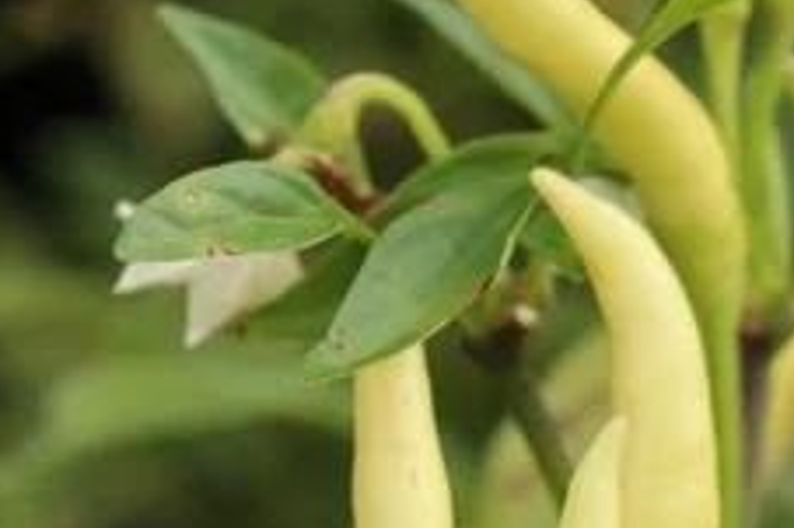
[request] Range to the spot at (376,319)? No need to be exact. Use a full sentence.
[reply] The spot at (376,319) sits 30 centimeters from the camera.
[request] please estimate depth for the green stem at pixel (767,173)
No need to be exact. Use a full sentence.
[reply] The distance between the lens and the green stem at pixel (767,173) is 34 centimeters.
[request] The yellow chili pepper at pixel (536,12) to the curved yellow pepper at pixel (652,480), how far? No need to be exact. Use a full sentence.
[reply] The real-world distance between the yellow chili pepper at pixel (536,12) and the curved yellow pepper at pixel (652,480) is approximately 4 centimeters.
